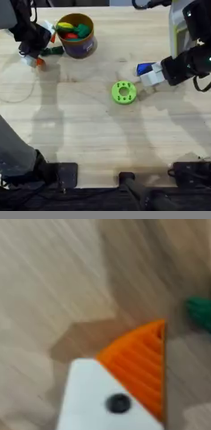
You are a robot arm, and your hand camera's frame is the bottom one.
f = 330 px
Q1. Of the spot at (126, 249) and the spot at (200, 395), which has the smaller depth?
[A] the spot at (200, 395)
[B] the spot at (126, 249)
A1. B

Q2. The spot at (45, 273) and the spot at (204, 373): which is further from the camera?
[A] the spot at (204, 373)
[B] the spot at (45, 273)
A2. A

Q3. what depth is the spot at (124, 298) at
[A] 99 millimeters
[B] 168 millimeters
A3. B

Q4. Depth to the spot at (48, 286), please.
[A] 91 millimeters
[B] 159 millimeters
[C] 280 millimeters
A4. B

